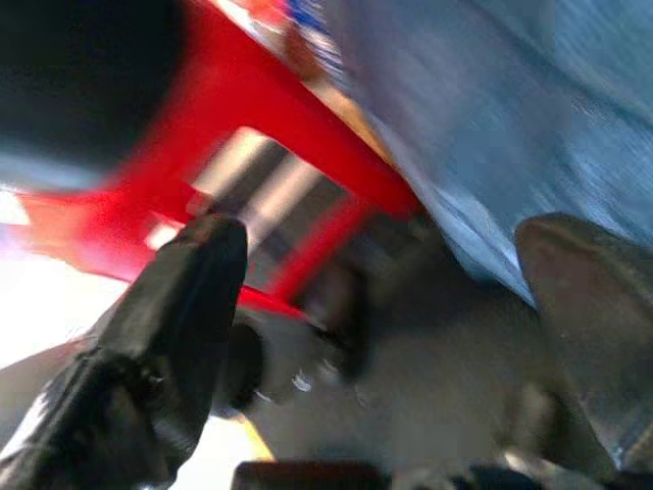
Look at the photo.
### How far are the surface at (639, 391) and the surface at (288, 118) from each other? (in cm) Just the number.
37.4

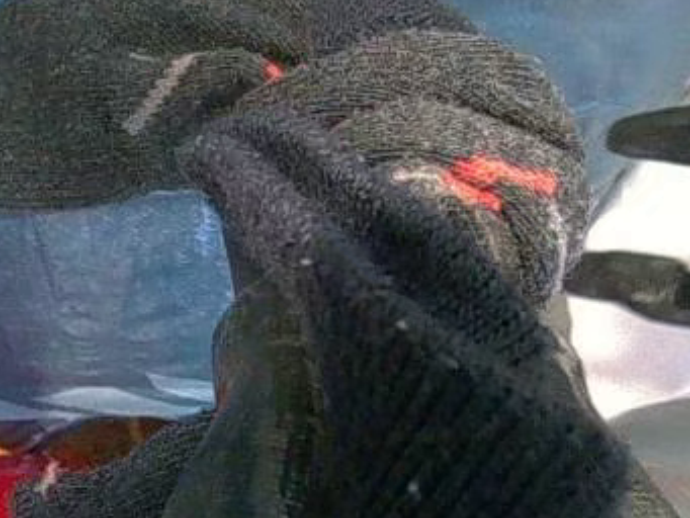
### How far are the surface at (616, 41) and the surface at (85, 502) from each other? (in cm) Just the number.
34.9

